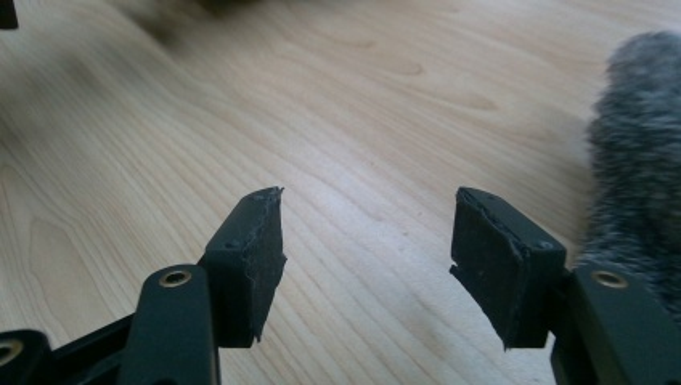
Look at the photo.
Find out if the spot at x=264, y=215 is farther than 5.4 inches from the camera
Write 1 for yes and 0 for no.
0

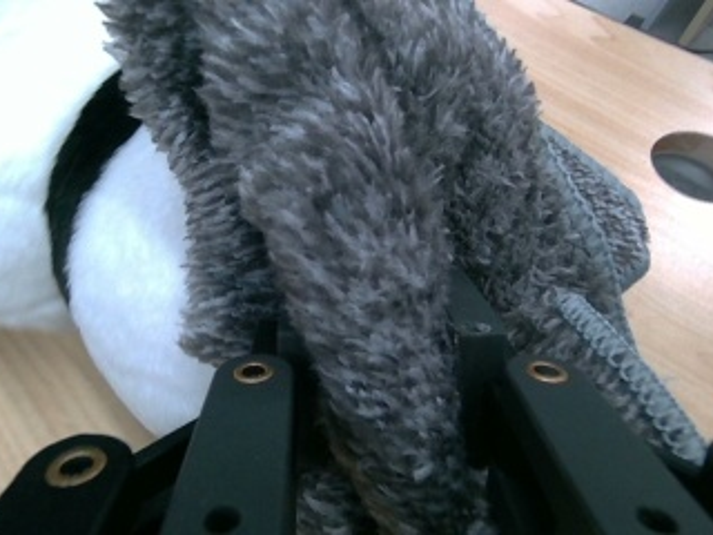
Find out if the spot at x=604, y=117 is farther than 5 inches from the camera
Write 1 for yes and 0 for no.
1

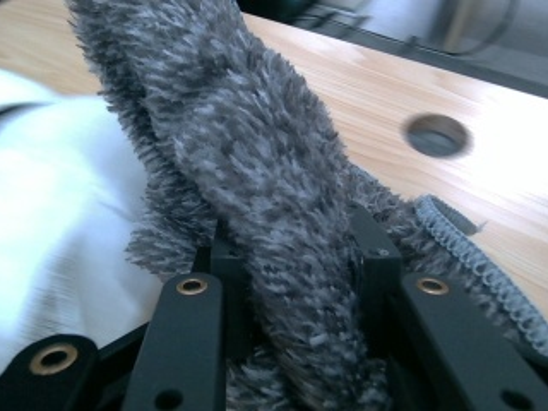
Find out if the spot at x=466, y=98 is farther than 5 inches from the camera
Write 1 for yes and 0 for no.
1

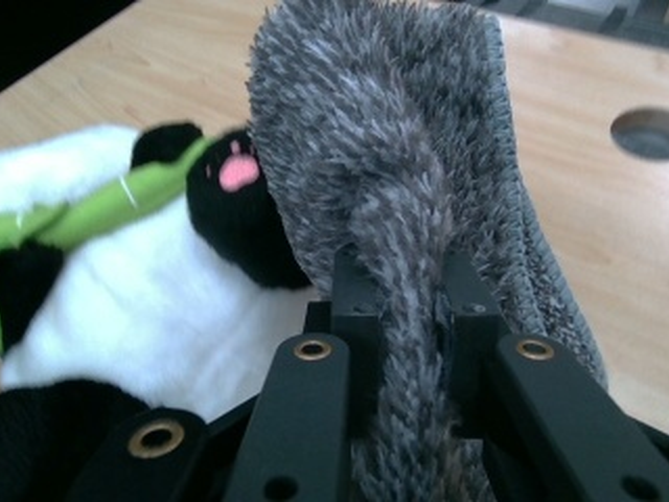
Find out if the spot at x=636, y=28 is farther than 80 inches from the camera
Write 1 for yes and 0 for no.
0

